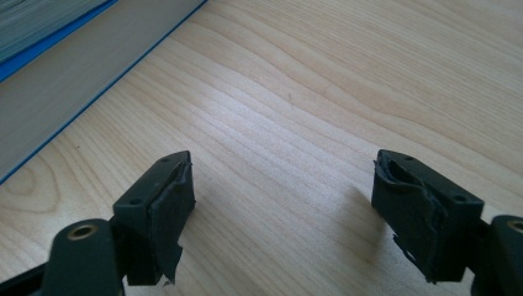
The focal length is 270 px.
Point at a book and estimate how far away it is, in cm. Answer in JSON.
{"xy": [51, 89], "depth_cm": 10.8}
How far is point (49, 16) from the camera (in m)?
0.10
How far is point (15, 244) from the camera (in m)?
0.10
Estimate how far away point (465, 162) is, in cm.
11.7
